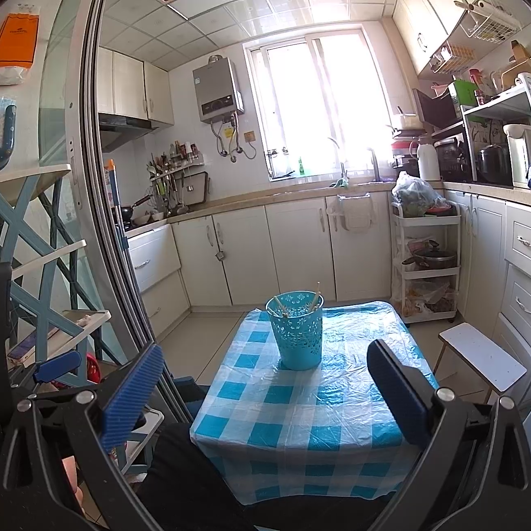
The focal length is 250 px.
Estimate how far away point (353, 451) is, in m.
0.335
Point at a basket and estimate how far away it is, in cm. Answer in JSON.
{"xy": [298, 332], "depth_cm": 52.6}
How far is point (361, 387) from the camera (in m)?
0.469
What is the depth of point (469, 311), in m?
0.995
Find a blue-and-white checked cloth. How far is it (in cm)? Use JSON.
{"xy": [277, 430], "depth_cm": 40.8}
